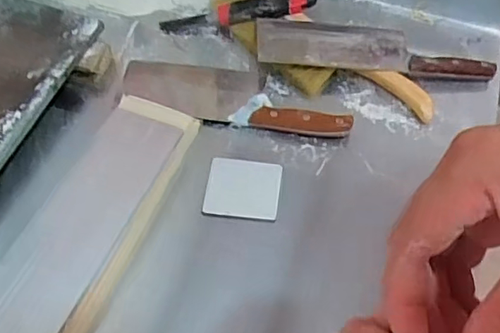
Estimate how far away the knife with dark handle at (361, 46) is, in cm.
73.4
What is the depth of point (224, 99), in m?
0.663
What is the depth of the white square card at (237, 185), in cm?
61.1
